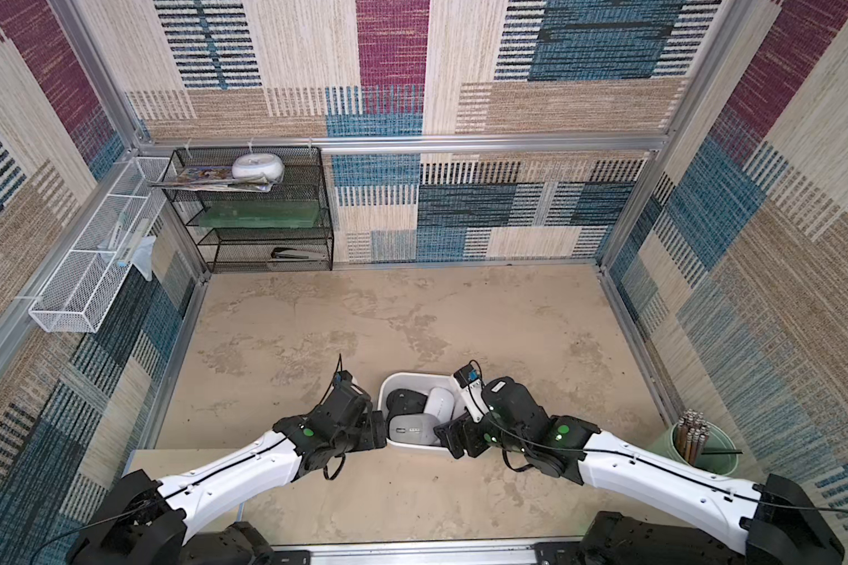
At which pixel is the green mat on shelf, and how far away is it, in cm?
(232, 215), 99.8 cm
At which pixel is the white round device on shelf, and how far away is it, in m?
(268, 168), 0.899 m
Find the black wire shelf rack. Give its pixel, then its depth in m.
(241, 210), 0.998 m
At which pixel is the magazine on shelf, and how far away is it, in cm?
(212, 177), 93.5 cm
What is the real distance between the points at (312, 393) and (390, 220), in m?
0.504
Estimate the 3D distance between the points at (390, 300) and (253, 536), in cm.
64.9
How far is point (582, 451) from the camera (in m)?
0.565
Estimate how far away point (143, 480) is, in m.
0.456
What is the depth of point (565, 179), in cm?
106.6
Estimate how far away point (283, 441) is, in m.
0.572
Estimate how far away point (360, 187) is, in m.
1.073
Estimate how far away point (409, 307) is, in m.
1.136
